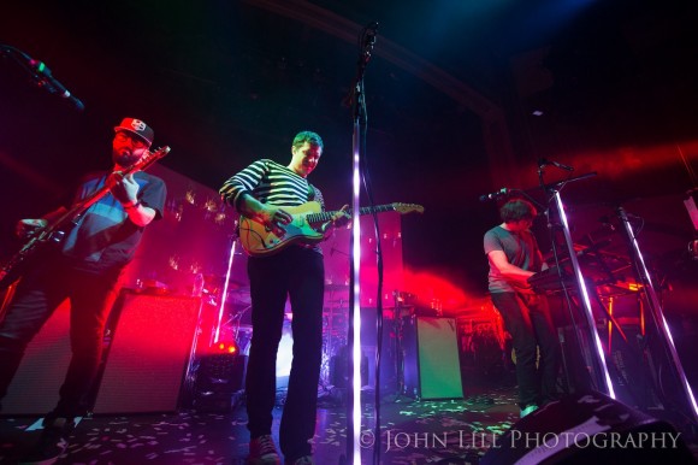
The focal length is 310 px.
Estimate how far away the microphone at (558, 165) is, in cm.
309.0
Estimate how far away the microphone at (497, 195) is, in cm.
302.2
